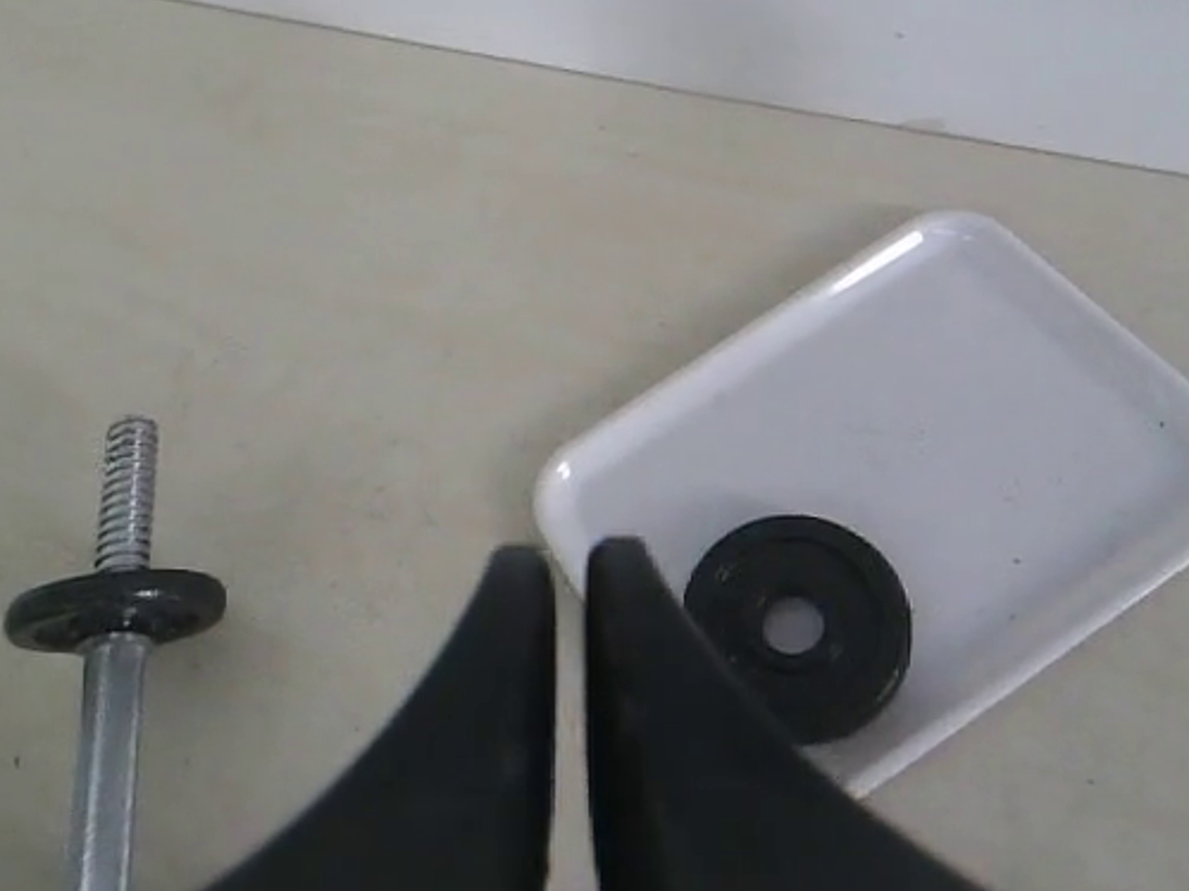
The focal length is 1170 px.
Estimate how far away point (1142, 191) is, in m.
0.584
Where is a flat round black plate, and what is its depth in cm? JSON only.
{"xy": [799, 627], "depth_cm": 49.5}
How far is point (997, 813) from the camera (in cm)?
44.2
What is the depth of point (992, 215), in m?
0.598
